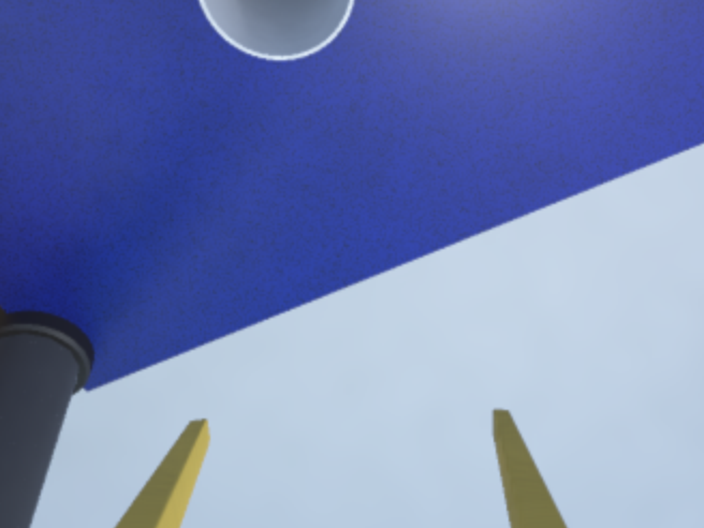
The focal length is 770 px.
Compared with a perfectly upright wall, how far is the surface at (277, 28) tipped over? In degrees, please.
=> 1
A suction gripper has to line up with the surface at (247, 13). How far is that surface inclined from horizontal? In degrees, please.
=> 89
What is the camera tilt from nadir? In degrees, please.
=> 37
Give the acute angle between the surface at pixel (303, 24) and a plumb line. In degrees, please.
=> 1
